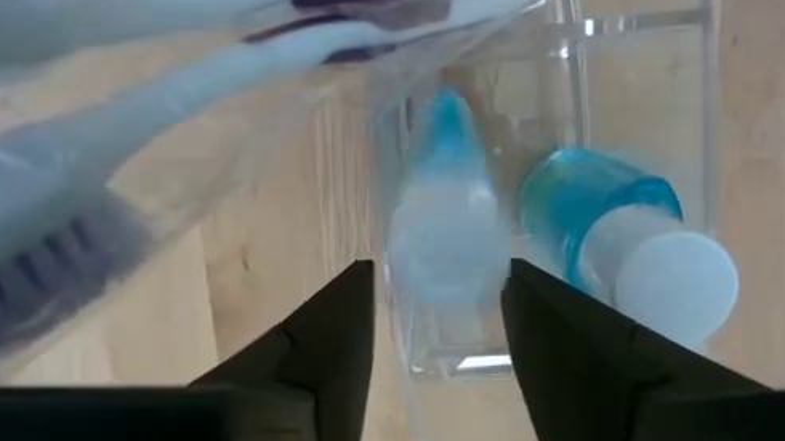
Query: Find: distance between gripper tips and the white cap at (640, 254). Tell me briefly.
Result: Around 4.0 centimeters, I'd say.
